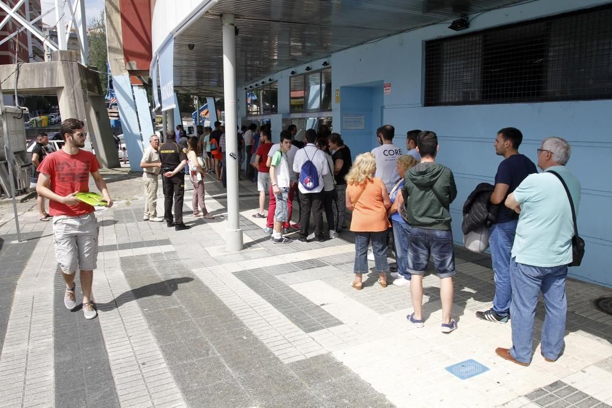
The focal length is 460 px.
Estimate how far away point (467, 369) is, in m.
3.693
